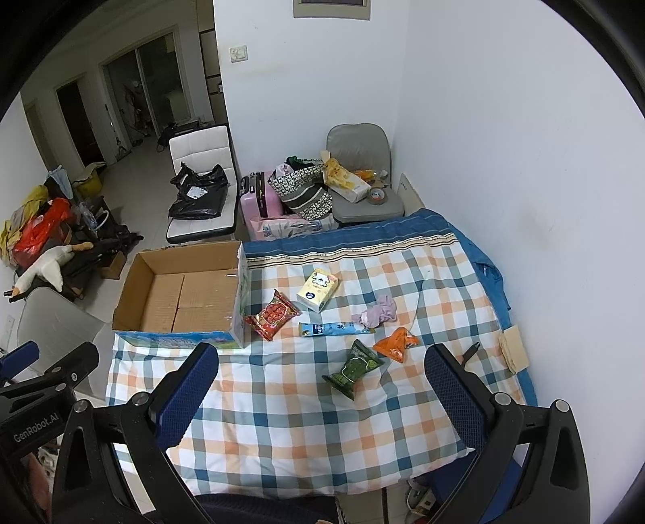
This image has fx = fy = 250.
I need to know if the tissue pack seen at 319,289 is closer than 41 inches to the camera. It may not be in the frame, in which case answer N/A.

Yes.

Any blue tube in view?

Yes.

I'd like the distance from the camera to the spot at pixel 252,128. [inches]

~49.4 inches.

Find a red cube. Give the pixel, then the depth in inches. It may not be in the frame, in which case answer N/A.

N/A

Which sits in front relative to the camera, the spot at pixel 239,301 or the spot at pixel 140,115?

The spot at pixel 239,301.

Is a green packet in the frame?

Yes.

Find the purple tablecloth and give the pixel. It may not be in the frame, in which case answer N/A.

N/A

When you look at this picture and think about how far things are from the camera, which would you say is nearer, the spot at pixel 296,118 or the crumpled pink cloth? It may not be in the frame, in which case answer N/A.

The crumpled pink cloth.

